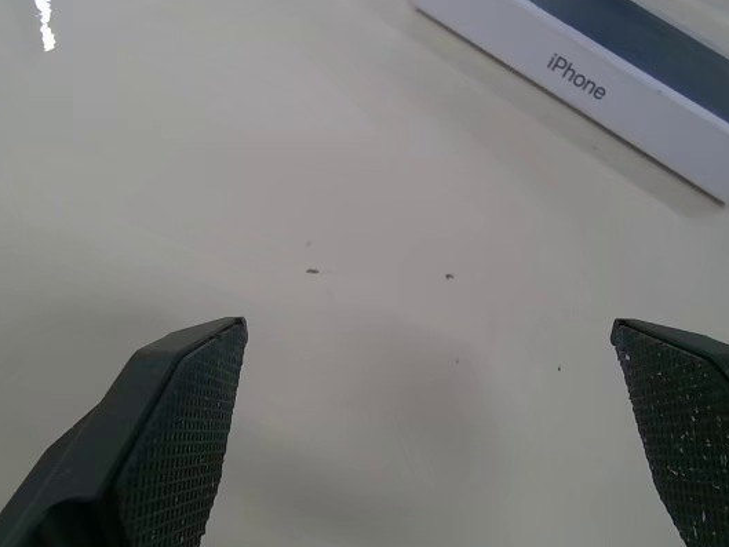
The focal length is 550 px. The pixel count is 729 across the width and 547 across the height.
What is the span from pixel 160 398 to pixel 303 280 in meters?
0.085

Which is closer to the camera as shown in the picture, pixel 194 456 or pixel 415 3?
pixel 194 456

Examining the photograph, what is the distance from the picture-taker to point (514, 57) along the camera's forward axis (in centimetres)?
23.8

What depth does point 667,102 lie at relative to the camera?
8.55 inches

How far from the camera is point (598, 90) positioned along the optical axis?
0.228 metres

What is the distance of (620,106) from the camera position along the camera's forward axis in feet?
0.745

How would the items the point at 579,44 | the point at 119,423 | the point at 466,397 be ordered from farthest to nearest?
the point at 579,44 > the point at 466,397 > the point at 119,423

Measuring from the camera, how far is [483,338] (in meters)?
0.153

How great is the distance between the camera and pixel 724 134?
0.699 ft

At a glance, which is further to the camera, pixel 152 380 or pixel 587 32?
pixel 587 32

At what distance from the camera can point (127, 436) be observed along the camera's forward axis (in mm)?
61

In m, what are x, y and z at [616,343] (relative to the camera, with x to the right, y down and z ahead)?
(0.049, 0.014, 0.102)

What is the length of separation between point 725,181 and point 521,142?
0.089 m

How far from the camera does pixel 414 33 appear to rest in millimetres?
245

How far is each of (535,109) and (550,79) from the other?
14 millimetres

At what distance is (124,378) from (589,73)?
0.733 feet

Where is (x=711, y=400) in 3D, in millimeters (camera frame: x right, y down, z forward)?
(47, 17, 71)

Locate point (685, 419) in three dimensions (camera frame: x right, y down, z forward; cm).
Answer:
(4.7, 2.1, 7.6)

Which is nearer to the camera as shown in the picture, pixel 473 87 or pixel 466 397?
pixel 466 397

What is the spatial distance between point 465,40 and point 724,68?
0.401 feet

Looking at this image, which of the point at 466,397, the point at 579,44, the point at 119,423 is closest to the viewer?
the point at 119,423

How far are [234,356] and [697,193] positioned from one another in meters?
0.230

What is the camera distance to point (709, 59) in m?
0.247
